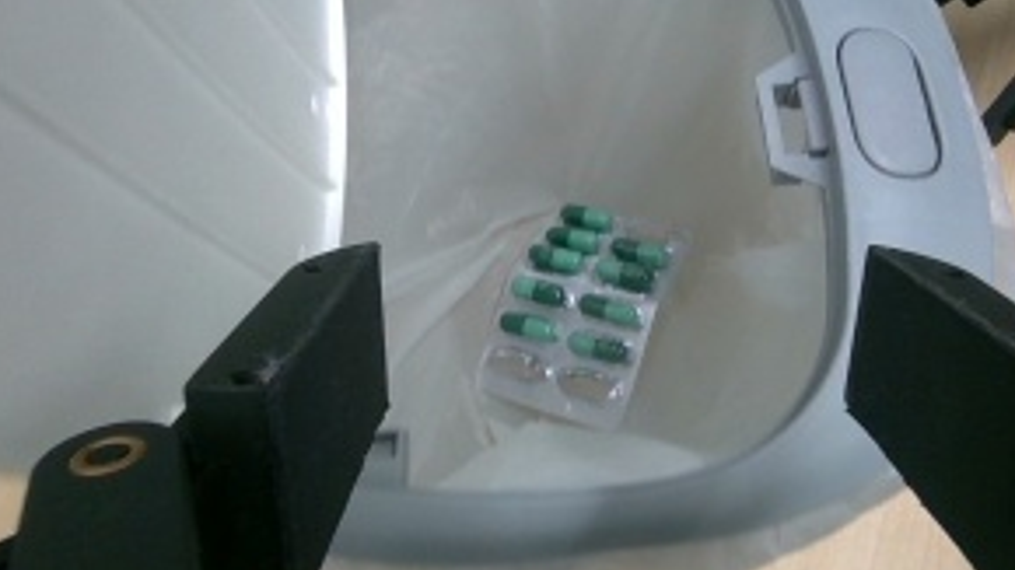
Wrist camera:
Prompt: In this photo, which edge of the oval grey push button at pixel (890, 113) faces toward the green-capsule blister pack at pixel (593, 278): left or right?
Response: Left.

Prompt: Along the image's horizontal, which way should someone push the green-capsule blister pack at pixel (593, 278) to move it toward the oval grey push button at pixel (890, 113), right or left?
Response: Right.

Prompt: If someone blew on the white lid at pixel (82, 71) from the side facing the middle of the photo, which way would it drift in the image, left or right?
Response: Left.

Prompt: Switching sharp focus from the oval grey push button at pixel (890, 113) to the white lid at pixel (82, 71), should the focus distance move nearer or farther?
Response: Nearer.

Prompt: At the same distance, could all of the green-capsule blister pack at pixel (593, 278) be captured in a frame sized to just contain the oval grey push button at pixel (890, 113)?
Response: No.

Prompt: To centre the white lid at pixel (82, 71), which direction would be counterproductive to pan, left or right?
Response: Right.

